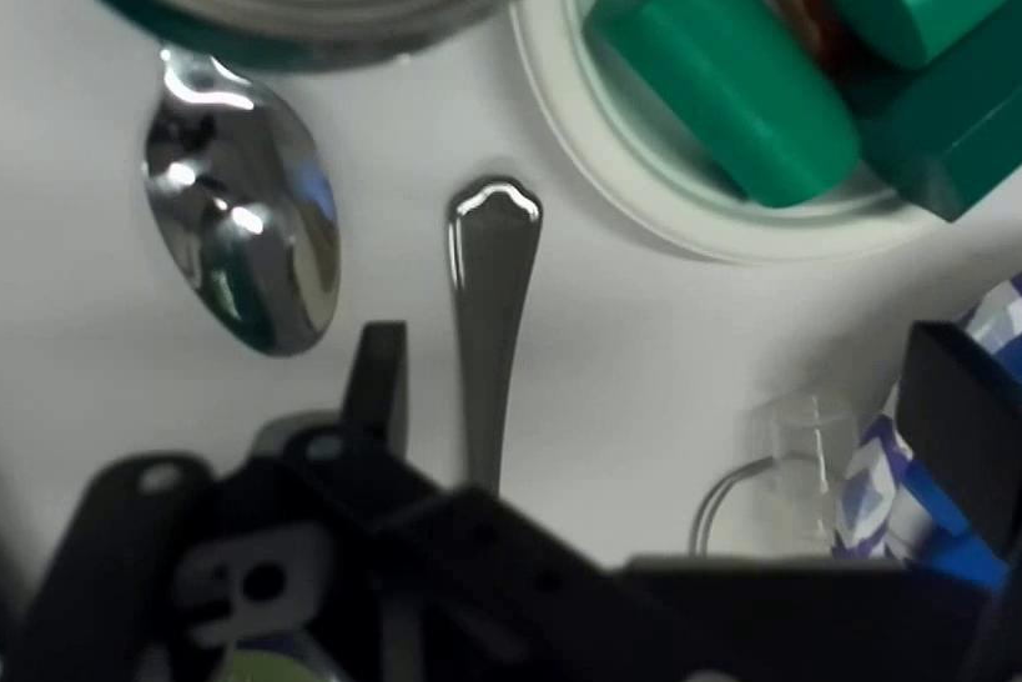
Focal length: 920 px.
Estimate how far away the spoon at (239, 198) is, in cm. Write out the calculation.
Actual size ≈ 3.8 cm
Edges: (160, 233), (320, 164)
Apparent size = √((320 − 160)² + (233 − 164)²) = 174 px
Distance from the camera = focal length × actual size / apparent size = 920 × 3.8 / 174 = 20.1 cm
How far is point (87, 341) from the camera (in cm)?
21.4
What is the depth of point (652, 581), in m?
0.094
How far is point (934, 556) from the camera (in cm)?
28.3
